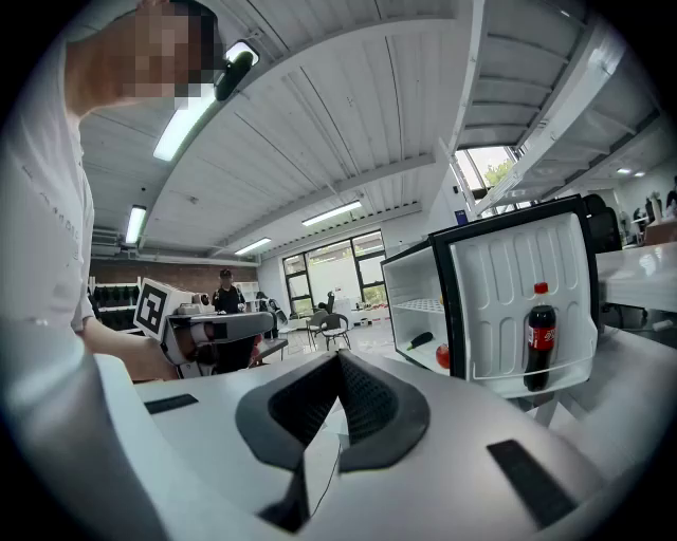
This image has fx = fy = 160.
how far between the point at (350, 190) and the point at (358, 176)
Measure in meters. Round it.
About 0.25 meters.
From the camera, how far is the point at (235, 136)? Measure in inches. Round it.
About 47 inches.
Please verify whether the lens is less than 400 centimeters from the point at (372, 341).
Yep.
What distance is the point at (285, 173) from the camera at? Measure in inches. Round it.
About 79 inches.
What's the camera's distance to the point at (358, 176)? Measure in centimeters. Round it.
About 235 centimeters.
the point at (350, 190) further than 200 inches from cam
Nope.
